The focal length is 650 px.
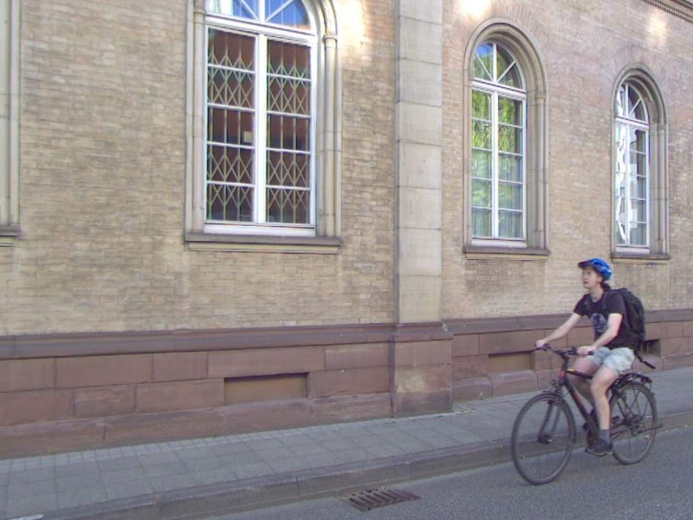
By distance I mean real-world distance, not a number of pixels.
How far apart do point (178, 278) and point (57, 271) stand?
3.21ft

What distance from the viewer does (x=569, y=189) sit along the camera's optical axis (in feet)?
29.2

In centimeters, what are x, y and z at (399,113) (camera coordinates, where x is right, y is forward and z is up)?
(58, 694, 151)

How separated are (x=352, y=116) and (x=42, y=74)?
2851 mm

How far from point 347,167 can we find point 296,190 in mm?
617

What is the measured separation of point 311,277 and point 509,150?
3.64m

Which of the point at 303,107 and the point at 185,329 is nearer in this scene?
the point at 185,329

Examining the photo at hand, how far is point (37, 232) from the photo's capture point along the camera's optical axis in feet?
18.4

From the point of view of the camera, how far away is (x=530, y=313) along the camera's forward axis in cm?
846

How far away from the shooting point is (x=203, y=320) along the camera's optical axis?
6.15 metres

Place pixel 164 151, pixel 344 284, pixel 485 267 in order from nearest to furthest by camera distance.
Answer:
pixel 164 151
pixel 344 284
pixel 485 267

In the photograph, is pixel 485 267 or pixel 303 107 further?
pixel 485 267

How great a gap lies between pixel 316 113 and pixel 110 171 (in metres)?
2.08

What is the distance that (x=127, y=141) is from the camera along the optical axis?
5.89m

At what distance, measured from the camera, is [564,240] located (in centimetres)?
884

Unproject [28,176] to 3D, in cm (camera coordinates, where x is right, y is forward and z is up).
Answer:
(-262, 560, 66)

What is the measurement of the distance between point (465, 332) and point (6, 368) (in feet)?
15.6

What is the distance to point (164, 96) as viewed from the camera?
19.8 ft

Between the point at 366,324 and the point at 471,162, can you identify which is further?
the point at 471,162

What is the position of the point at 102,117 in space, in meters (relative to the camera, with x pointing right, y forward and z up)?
(-2.12, 5.86, 1.19)

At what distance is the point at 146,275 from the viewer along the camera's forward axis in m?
5.95

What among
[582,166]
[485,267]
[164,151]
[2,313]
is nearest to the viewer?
[2,313]

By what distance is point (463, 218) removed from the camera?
7.80 metres
